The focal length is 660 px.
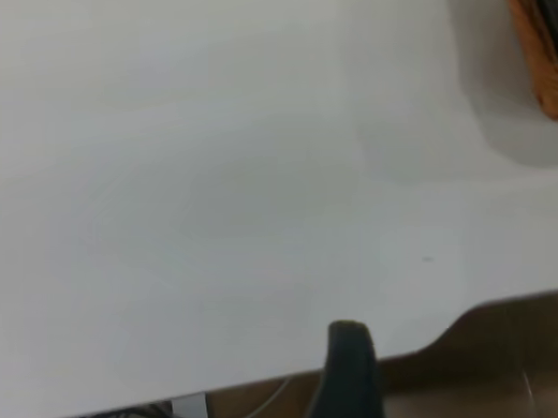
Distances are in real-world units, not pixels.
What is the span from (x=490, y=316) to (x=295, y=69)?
0.86 meters

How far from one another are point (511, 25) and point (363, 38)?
117 millimetres

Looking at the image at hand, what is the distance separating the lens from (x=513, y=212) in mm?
471

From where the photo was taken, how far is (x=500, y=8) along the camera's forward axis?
0.53m

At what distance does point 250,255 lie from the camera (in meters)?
0.47

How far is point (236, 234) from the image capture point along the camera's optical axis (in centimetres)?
47.6

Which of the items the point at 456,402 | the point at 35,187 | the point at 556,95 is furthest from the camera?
the point at 456,402

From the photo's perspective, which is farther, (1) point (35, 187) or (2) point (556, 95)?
(1) point (35, 187)

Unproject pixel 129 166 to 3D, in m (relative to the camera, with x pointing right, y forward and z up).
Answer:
(-0.113, 0.498, 0.032)

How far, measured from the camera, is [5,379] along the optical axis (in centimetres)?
44.8

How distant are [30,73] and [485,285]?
15.07 inches

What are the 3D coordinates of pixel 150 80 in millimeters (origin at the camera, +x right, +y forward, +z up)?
(-101, 522, 101)

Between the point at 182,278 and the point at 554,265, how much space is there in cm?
25.9

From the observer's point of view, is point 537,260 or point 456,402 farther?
point 456,402

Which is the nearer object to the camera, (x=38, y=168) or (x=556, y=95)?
(x=556, y=95)

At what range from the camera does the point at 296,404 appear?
1210 mm

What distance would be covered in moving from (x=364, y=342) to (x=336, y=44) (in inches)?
17.33

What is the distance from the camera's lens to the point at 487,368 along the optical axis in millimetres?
1202

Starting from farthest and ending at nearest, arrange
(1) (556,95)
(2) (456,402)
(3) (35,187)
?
(2) (456,402)
(3) (35,187)
(1) (556,95)

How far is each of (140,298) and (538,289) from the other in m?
0.28

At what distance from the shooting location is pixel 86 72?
52.7 centimetres

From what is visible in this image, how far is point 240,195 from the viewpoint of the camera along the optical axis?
19.14 inches

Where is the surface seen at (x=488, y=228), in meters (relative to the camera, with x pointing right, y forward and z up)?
(0.149, 0.468, -0.014)
